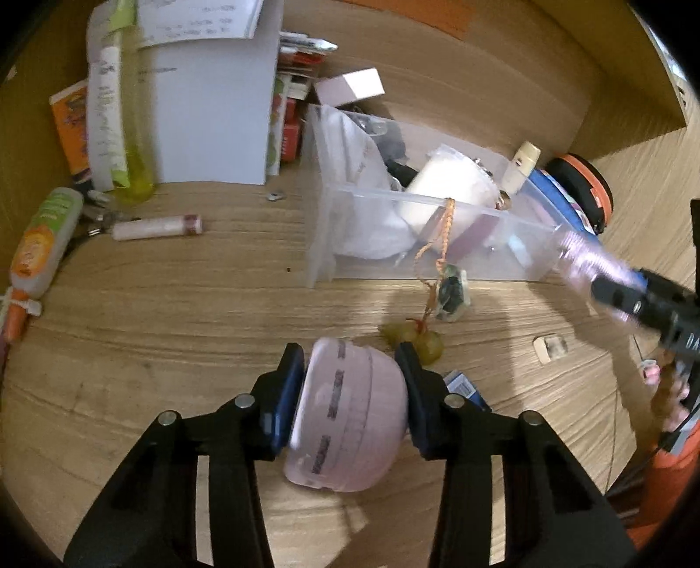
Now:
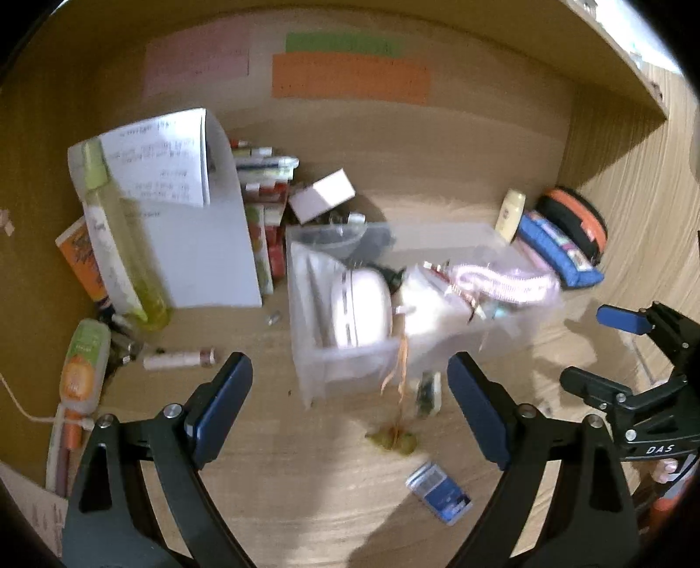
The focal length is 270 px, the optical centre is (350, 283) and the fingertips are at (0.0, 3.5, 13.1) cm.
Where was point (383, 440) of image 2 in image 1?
[405, 335]
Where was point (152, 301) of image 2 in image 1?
[141, 165]
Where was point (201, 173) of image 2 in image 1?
[254, 4]
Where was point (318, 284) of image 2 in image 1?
[349, 143]
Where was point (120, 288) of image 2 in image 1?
[107, 146]
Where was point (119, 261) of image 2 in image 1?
[117, 110]
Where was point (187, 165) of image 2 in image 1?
[238, 0]
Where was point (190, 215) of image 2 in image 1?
[213, 69]
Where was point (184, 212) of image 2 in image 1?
[208, 65]
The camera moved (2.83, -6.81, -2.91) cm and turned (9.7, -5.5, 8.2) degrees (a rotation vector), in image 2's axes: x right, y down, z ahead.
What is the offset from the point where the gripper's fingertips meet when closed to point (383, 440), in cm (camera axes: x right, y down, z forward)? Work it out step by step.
Match in image 1: (405, 335)
Lens distortion: too large to triangulate
Depth by eye ≈ 17.9 cm
Right of the camera ≈ 2.5 cm
Down from the camera ≈ 12.0 cm
Offset = (right, down, depth) − fingertips = (2.5, 12.0, 17.9) − (0.0, 3.5, 13.1) = (2.5, 8.5, 4.8) cm
Would the fingertips close on that exact spot? no
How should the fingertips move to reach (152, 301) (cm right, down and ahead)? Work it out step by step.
Match in image 1: (141, 165)
Lens distortion: too large to triangulate
Depth by eye ≈ 24.1 cm
Right of the camera ≈ -22.0 cm
Down from the camera ≈ 2.0 cm
Offset = (right, down, depth) − fingertips = (-22.0, 2.0, 24.1) − (0.0, 3.5, 13.1) = (-22.0, -1.5, 11.0) cm
Would the fingertips close on that exact spot? no
